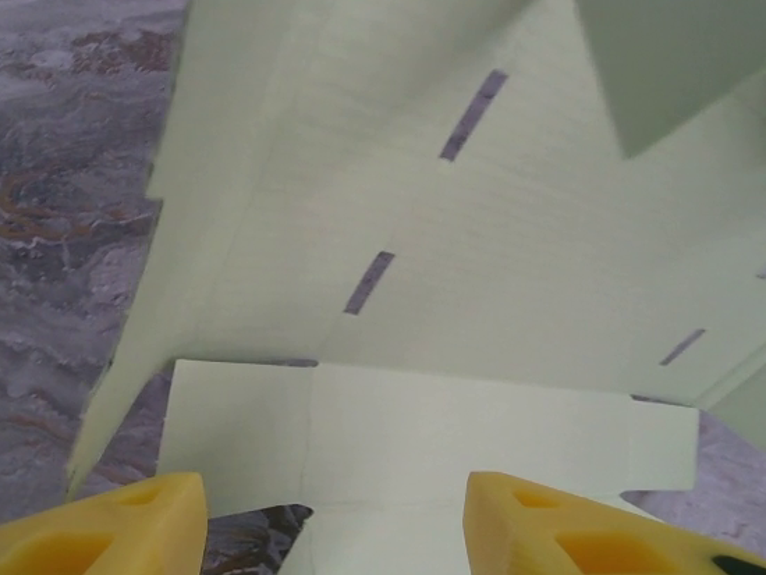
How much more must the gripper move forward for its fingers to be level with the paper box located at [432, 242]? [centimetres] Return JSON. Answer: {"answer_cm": 5.4}
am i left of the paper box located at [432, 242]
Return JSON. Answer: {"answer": true}
